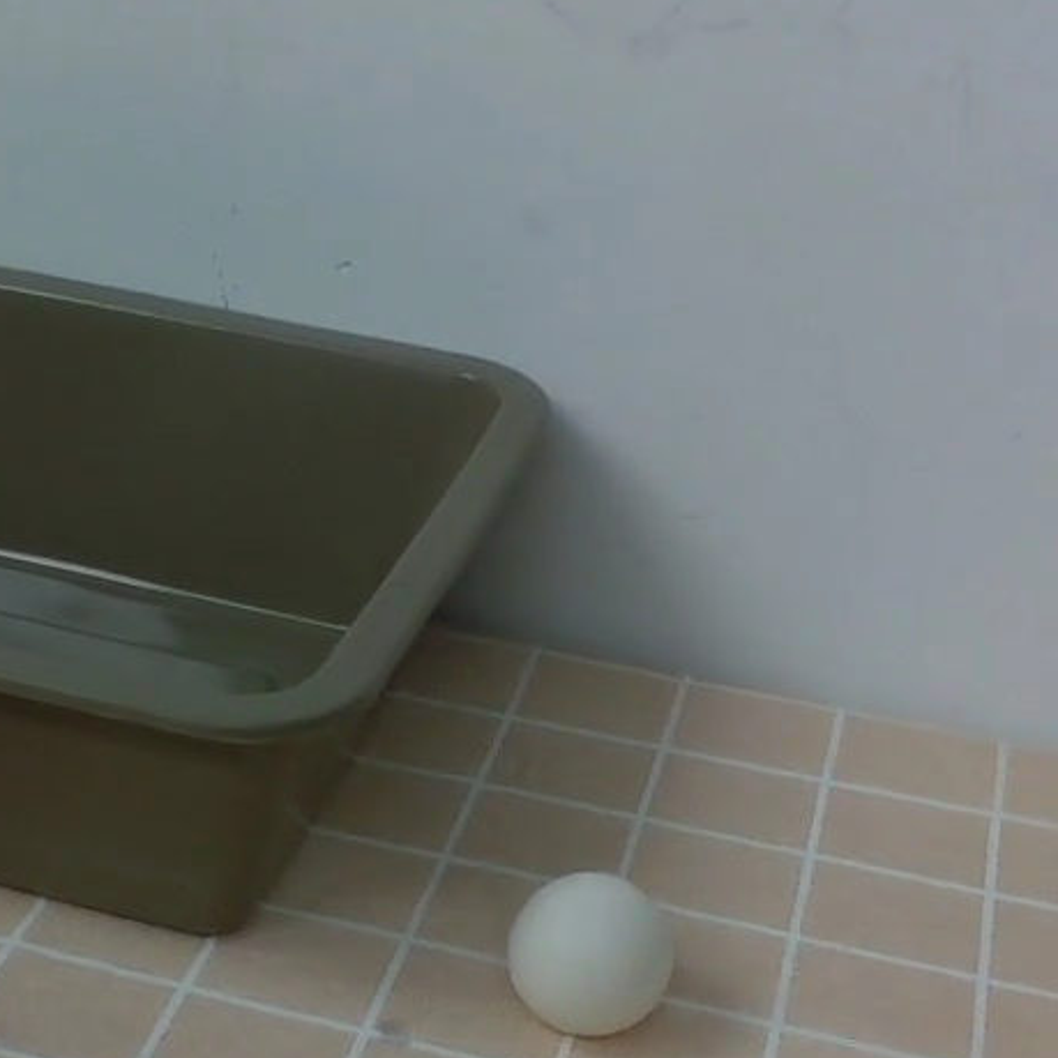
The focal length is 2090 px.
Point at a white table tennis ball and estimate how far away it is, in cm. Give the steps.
Position in the image: (595, 932)
Edges: (510, 954), (674, 954)
Size in the image = 674 - 510 = 164 px
Physical size ≈ 3.9 cm
Distance from the camera = focal length * physical size / size in the image = 2090 * 3.9 / 164 = 49.7 cm
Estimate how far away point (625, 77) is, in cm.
58.1
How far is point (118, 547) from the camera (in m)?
0.70
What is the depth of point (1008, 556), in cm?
61.7
